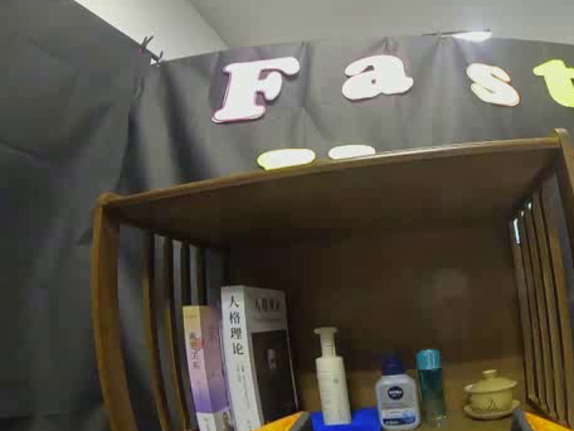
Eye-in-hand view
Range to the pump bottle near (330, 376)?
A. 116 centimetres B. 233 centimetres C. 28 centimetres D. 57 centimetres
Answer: D
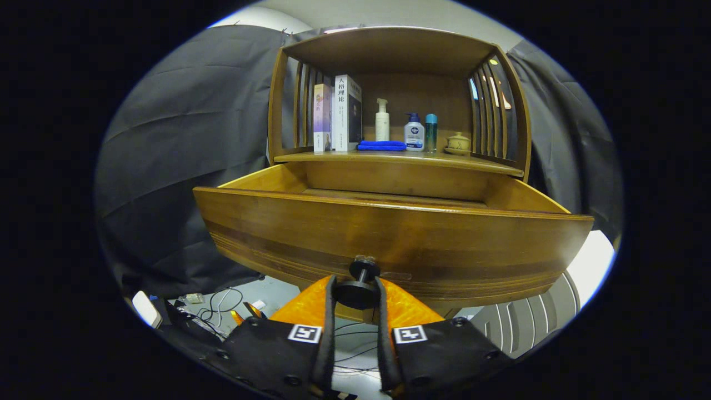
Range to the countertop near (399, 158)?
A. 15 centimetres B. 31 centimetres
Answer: B
